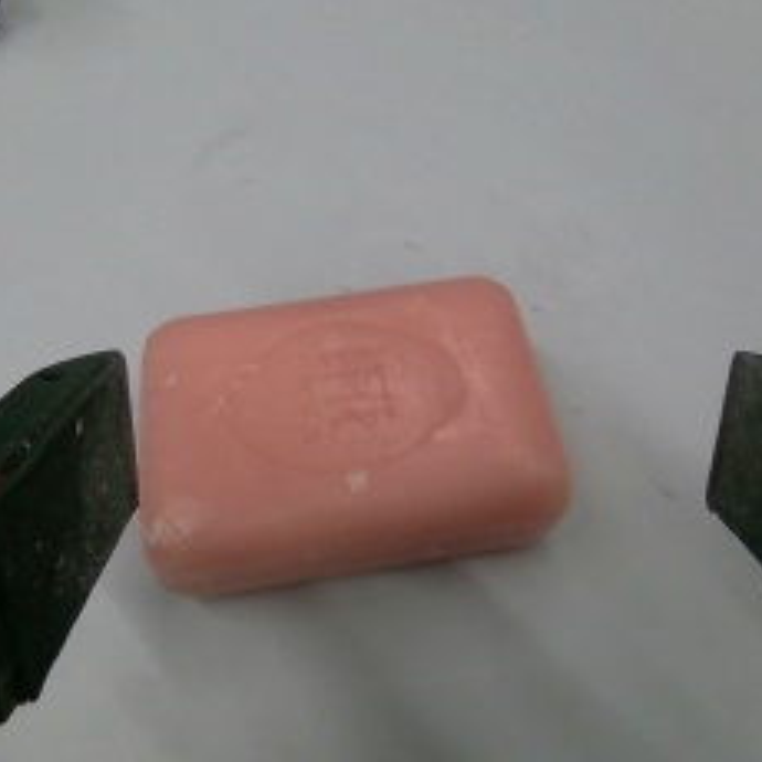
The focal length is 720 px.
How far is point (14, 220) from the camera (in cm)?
20.2
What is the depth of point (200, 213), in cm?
20.0
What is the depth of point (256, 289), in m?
0.18
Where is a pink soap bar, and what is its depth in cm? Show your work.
Location: (352, 425)
Edge pixels: (327, 300), (366, 572)
Apparent span = sqrt((366 - 327)^2 + (572 - 300)^2) = 275 px
Actual span: about 5.3 cm
Depth = focal length * actual span / apparent span = 720 * 5.3 / 275 = 13.9 cm
